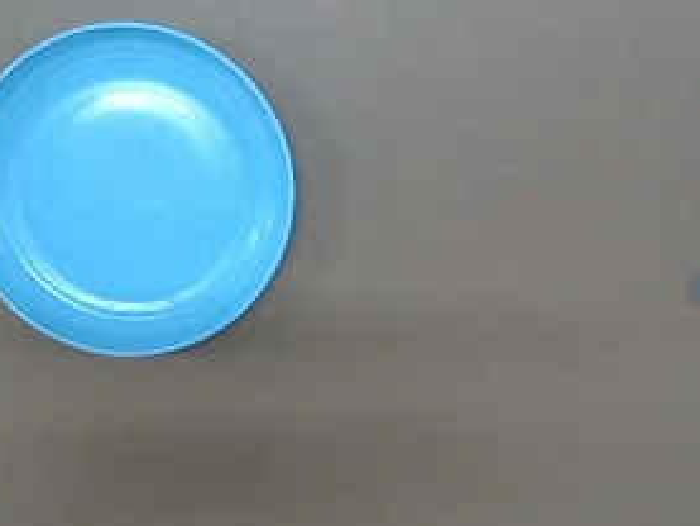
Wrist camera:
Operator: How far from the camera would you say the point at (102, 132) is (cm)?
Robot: Roughly 58.2 cm
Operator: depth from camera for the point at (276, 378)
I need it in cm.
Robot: Roughly 62.3 cm
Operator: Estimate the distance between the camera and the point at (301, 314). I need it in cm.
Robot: Roughly 61.7 cm
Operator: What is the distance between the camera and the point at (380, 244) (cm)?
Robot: Roughly 61.3 cm
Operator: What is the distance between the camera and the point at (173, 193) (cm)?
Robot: Roughly 59.1 cm
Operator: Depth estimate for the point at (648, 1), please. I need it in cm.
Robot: Roughly 59.9 cm
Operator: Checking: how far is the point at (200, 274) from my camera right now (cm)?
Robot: Roughly 59.8 cm
